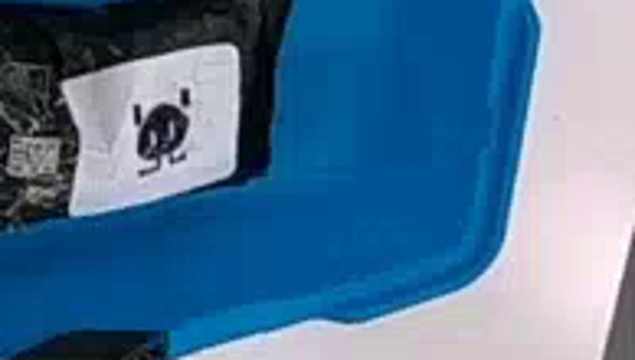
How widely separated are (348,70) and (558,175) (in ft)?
0.559

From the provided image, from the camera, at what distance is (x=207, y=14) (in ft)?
0.781

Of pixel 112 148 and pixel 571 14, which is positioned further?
pixel 571 14

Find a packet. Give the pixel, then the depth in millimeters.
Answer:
(99, 126), 228 millimeters

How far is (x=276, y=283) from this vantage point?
0.283 meters

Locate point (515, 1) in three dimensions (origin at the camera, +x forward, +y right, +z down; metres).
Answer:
(0.258, 0.075, -0.068)

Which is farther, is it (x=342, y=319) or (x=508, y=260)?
(x=508, y=260)

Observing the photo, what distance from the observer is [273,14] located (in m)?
0.255

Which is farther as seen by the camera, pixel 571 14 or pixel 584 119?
pixel 584 119

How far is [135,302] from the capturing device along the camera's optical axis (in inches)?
10.64

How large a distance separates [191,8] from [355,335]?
0.225 meters

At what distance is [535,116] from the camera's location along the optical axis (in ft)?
1.264

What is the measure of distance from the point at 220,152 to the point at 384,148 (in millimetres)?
98

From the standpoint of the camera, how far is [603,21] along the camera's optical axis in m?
0.376

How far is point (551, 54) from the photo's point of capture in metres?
0.370

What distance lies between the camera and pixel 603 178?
0.434 m

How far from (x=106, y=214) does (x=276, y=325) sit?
83 mm

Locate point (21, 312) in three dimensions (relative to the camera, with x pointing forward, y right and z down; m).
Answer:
(0.264, -0.100, 0.045)
